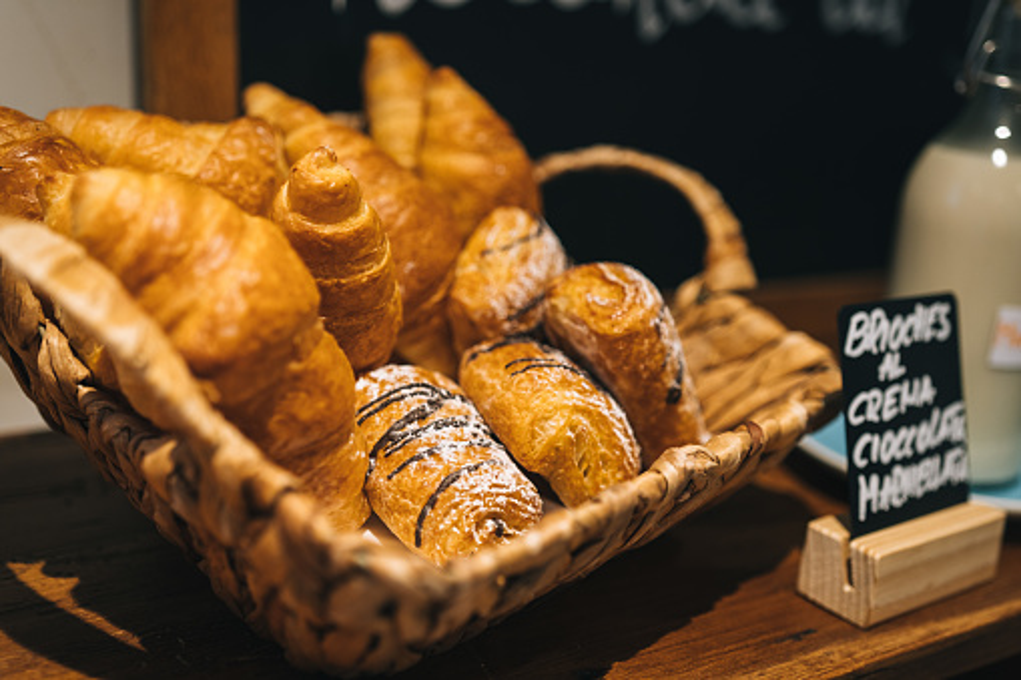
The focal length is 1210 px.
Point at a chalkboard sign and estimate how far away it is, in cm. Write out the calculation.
Pixel: (903, 410)
Edges: (903, 299), (903, 520)
Span in the image = 520 - 299 = 221 px
True span ≈ 8.4 cm
Distance from the camera = focal length · true span / span in the image = 1210 · 8.4 / 221 = 46.0 cm
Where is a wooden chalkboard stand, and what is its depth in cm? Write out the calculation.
Pixel: (899, 562)
Edges: (799, 584), (1001, 540)
Span in the image = √((1001 - 799)² + (584 - 540)²) = 207 px
True span ≈ 7.8 cm
Distance from the camera = focal length · true span / span in the image = 1210 · 7.8 / 207 = 45.6 cm
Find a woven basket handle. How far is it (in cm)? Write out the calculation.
Pixel: (689, 185)
Edges: (556, 153), (755, 275)
Span in the image = √((755 - 556)² + (275 - 153)²) = 233 px
True span ≈ 10.8 cm
Distance from the camera = focal length · true span / span in the image = 1210 · 10.8 / 233 = 56.1 cm
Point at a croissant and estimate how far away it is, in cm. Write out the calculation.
Pixel: (233, 321)
Edges: (113, 169), (366, 518)
Span in the image = √((366 - 113)² + (518 - 169)²) = 431 px
True span ≈ 12.5 cm
Distance from the camera = focal length · true span / span in the image = 1210 · 12.5 / 431 = 35.1 cm
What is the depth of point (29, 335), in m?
0.387
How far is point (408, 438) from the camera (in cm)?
40.7
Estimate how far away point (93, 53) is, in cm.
51.5
